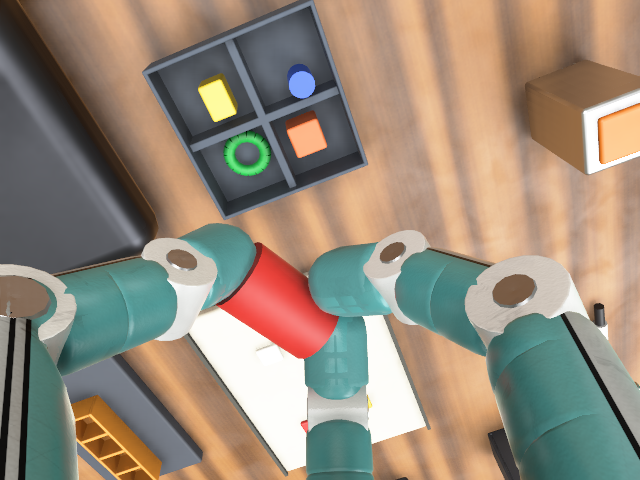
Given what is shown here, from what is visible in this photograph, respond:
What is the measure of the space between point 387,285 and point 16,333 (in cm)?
6.9

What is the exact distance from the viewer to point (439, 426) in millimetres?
577

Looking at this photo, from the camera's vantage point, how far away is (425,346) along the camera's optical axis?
1.656 ft

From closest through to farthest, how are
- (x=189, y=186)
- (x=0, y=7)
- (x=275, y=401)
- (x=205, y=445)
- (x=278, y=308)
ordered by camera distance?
(x=278, y=308)
(x=0, y=7)
(x=189, y=186)
(x=275, y=401)
(x=205, y=445)

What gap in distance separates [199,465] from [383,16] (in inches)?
20.56

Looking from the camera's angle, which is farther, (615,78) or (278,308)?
(615,78)

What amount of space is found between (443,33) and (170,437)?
0.474 m

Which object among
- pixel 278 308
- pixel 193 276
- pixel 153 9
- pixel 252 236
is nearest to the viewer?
pixel 193 276

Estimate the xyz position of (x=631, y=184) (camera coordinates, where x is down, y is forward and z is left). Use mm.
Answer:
(-50, 427, -281)

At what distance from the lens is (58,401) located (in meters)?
0.064

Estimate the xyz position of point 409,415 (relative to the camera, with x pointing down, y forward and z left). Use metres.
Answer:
(0.201, 0.542, -0.102)

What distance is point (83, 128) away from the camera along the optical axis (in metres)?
0.316

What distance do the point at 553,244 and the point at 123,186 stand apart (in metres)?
0.384

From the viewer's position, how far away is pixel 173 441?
517 millimetres

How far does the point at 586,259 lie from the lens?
1.532ft

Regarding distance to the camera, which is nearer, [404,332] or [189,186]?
[189,186]

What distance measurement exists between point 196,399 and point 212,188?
26.3cm

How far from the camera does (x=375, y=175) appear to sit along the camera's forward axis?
0.396m

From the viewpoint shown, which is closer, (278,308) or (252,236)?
(278,308)

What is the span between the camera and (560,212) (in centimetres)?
43.5

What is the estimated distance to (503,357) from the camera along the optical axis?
0.235ft

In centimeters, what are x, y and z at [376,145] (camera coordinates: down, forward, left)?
(-7.6, 38.2, -4.6)

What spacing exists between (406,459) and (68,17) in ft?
1.926
